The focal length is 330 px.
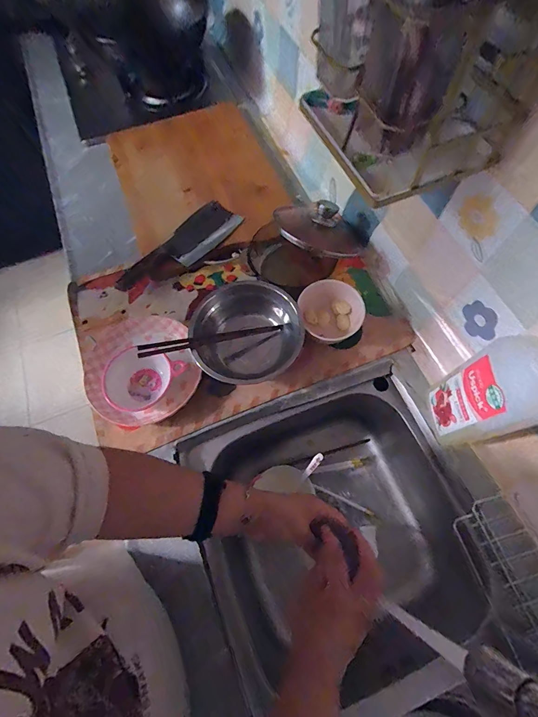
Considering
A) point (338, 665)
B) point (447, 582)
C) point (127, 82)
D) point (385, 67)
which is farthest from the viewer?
point (127, 82)

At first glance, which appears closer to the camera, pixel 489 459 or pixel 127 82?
pixel 489 459

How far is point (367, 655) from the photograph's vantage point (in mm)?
454

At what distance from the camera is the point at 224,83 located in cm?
98.0

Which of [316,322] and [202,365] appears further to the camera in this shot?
[316,322]

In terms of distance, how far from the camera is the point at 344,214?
703mm

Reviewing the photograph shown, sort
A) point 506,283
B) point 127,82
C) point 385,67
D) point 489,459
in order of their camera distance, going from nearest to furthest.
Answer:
1. point 385,67
2. point 506,283
3. point 489,459
4. point 127,82

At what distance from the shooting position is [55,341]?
4.951 ft

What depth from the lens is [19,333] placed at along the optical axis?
1.48 metres

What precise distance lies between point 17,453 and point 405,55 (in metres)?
0.46

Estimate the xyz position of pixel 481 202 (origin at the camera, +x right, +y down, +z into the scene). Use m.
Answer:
(0.268, -0.197, 0.423)

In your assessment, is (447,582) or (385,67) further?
(447,582)

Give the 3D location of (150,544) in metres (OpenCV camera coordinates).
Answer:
(-0.174, 0.273, 0.491)

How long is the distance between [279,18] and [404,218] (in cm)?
55.8

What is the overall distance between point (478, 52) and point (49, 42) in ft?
3.52

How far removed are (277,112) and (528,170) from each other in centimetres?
66.2

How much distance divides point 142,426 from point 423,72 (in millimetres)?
555

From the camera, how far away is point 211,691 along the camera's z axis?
41.0 cm

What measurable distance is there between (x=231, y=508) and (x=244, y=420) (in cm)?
19.9

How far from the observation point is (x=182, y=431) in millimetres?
553

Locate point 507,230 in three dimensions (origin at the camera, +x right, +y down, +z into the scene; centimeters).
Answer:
(28.8, -15.5, 40.4)

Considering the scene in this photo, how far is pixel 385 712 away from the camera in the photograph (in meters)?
0.44

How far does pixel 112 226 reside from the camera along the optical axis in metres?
0.75
